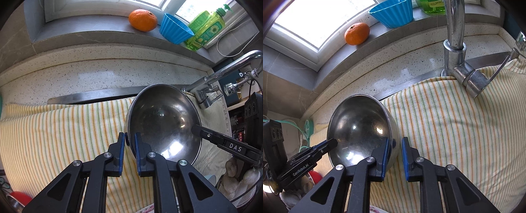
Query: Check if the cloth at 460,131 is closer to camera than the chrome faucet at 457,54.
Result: nope
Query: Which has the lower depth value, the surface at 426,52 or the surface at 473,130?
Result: surface at 473,130
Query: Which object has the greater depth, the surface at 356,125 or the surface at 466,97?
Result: surface at 356,125
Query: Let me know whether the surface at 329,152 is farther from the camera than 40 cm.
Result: nope
